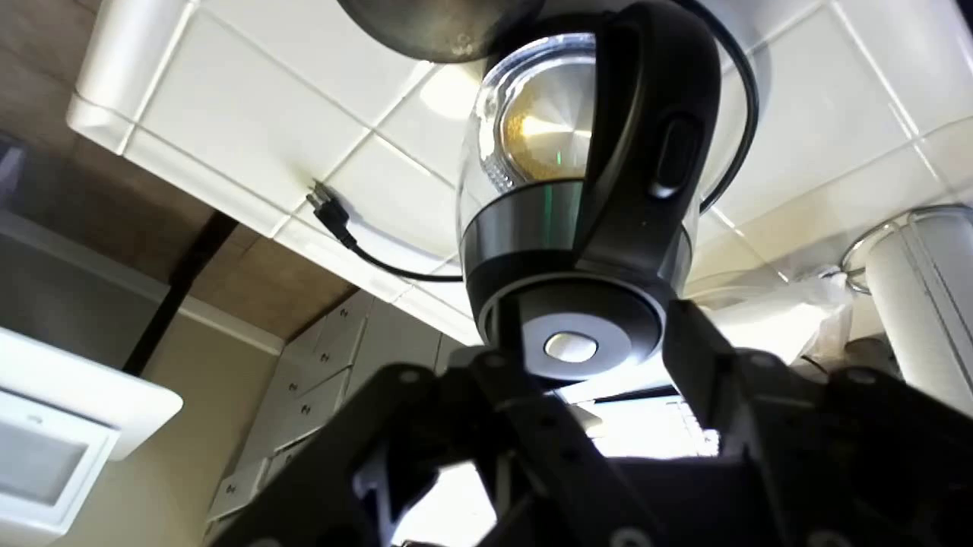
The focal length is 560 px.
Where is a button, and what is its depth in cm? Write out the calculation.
Location: (571, 348)
Edges: (545, 345), (596, 350)
Size in pixels = √((596 − 545)² + (350 − 345)²) = 51 px
True size ≈ 2.7 cm
Depth = focal length × true size ÷ size in pixels = 560 × 2.7 ÷ 51 = 29.6 cm
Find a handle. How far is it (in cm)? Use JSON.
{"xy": [656, 113], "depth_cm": 24.4}
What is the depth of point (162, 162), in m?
0.536
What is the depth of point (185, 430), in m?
2.227
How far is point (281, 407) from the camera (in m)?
2.174
